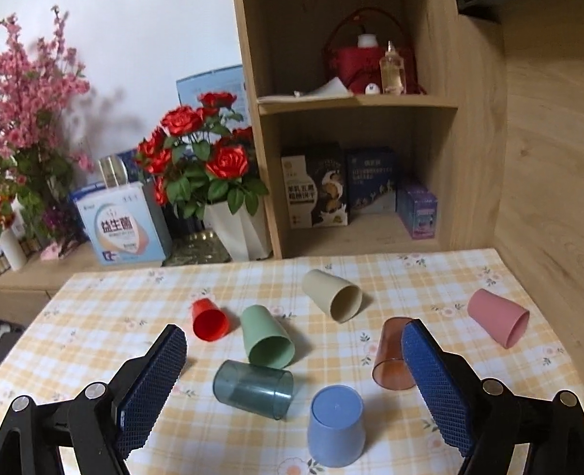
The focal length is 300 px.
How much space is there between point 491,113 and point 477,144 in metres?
0.081

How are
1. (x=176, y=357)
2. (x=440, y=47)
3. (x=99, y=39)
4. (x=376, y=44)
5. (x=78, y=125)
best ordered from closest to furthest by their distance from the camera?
(x=176, y=357), (x=440, y=47), (x=376, y=44), (x=99, y=39), (x=78, y=125)

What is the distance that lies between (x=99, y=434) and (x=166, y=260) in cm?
84.7

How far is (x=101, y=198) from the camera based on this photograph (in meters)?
0.752

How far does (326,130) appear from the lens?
88.7cm

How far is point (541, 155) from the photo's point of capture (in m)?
0.401

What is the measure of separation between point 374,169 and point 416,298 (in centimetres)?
46.4

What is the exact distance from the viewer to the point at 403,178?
34.20 inches

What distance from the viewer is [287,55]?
2.499ft

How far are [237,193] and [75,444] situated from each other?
22.16 inches

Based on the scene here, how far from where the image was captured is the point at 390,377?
1.254 feet

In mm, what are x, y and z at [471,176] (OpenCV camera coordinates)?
(397, -138, 570)

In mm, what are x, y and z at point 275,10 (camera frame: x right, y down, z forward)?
(-48, -666, 693)

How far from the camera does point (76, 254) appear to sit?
38.94 inches

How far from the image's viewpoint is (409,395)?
35.2cm

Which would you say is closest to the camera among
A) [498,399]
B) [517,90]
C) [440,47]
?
[498,399]

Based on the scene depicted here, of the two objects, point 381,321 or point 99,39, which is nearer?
point 381,321

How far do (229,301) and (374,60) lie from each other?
0.665 m

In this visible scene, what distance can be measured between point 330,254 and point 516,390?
537mm

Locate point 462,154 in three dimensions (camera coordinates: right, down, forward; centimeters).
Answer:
(36.5, -18.2, 55.1)

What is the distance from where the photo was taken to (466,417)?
2.34 inches

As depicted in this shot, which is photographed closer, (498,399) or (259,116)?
(498,399)
